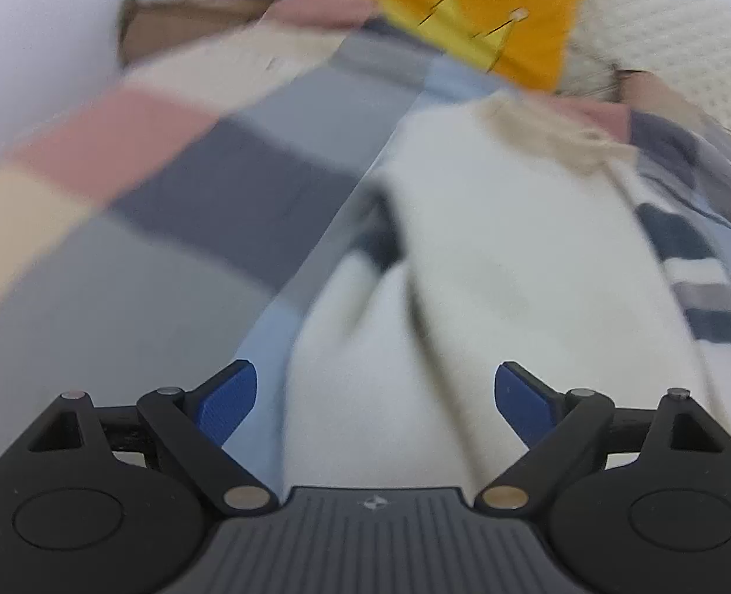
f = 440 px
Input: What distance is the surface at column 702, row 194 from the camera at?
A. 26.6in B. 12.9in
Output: A
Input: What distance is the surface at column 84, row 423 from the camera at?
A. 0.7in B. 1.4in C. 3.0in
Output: C
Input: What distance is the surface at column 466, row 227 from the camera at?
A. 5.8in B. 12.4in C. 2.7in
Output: B
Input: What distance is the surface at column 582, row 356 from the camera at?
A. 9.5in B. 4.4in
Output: A
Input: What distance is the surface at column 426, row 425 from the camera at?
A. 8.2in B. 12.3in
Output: A
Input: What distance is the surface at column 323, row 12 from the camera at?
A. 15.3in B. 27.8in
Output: B
